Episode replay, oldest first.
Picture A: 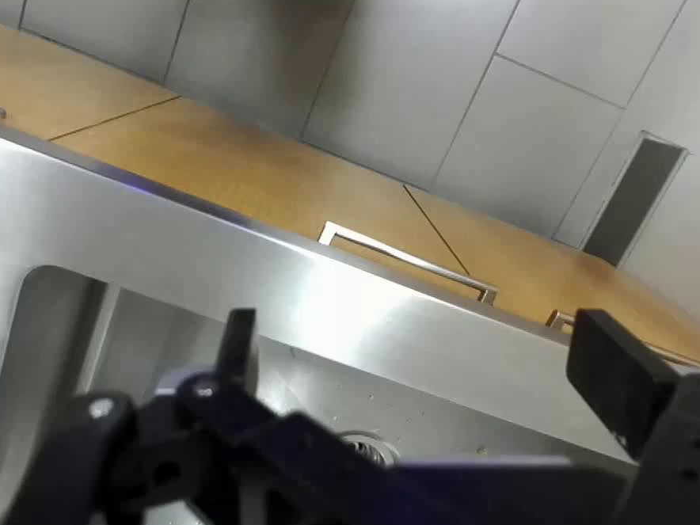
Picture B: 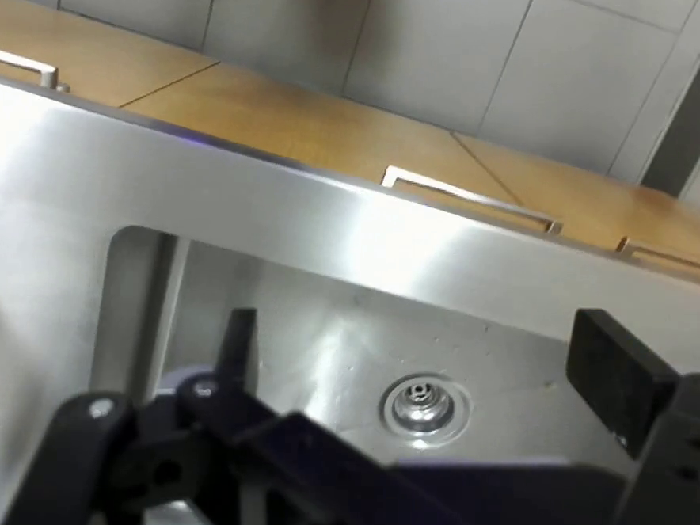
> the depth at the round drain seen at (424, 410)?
0.8 metres.
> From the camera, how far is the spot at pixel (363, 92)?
1.3 metres.
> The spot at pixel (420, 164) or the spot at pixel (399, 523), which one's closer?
The spot at pixel (399, 523).
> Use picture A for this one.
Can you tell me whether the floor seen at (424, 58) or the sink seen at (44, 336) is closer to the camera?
The sink.
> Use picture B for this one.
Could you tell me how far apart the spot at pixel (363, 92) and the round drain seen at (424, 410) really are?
0.8 metres.
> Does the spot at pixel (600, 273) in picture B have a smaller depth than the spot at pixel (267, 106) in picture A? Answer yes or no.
Yes.
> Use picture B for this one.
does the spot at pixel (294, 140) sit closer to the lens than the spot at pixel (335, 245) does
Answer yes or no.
No.
